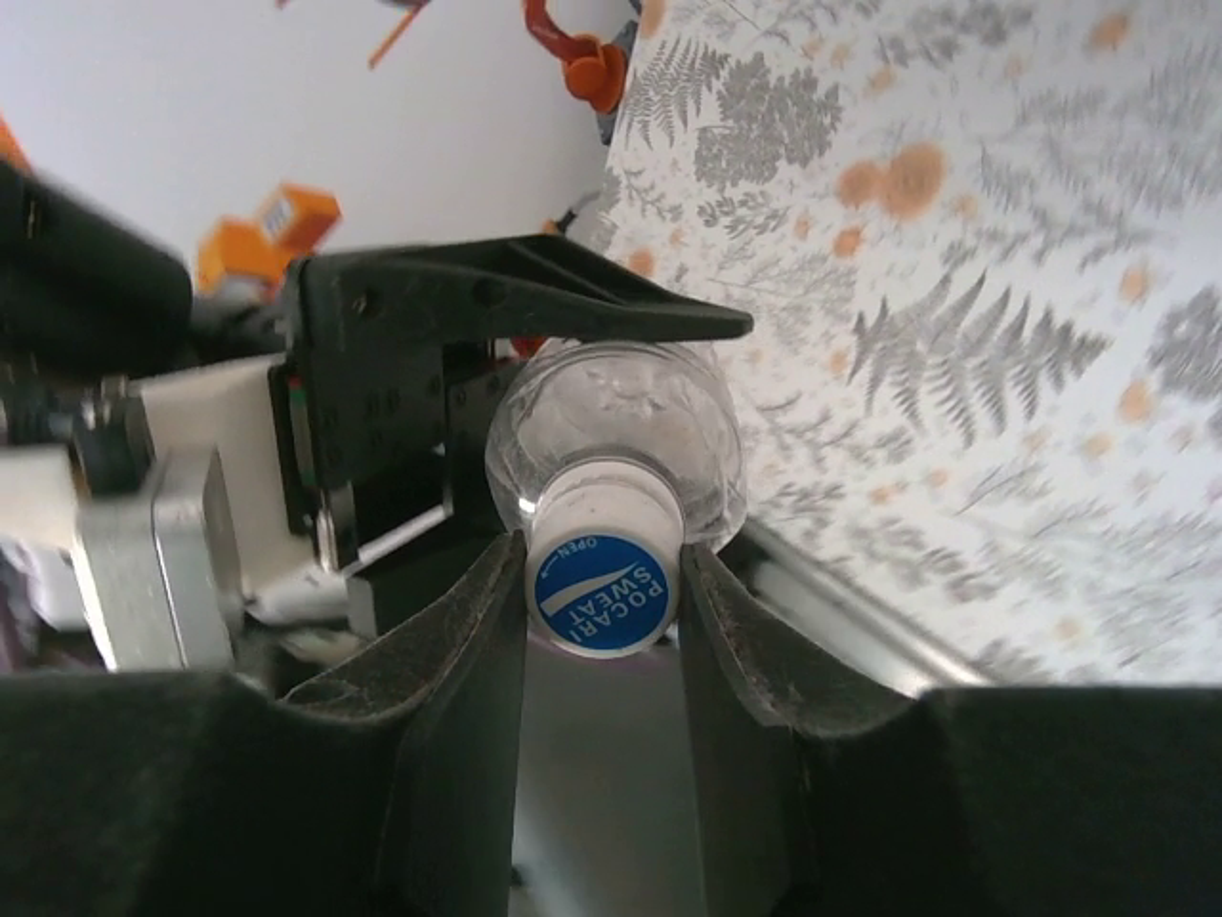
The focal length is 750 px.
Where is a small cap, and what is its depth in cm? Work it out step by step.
Position in the image: (608, 516)
Opposite edges: (529, 553), (677, 564)
Apparent span = √((677 - 529)² + (564 - 553)²) = 148 px
Physical span ≈ 2.7 cm
Depth = focal length × physical span / apparent span = 750 × 2.7 / 148 = 13.7 cm
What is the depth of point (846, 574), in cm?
50.4
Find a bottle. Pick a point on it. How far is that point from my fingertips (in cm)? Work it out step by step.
Where the fingertips would meet: at (605, 552), depth ≈ 14.9 cm
Bottle: at (634, 411), depth ≈ 19.2 cm
Ahead = object depth - fingertip depth = 19.2 - 14.9 = 4.3 cm
Right of the fingertips ≈ 0.7 cm
Down from the fingertips ≈ -3.0 cm
Total distance = √(ahead² + right² + down²) = √(4.3² + 0.7² + (-3.0)²) = 5.3 cm
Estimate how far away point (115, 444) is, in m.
0.14
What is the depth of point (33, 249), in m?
0.19
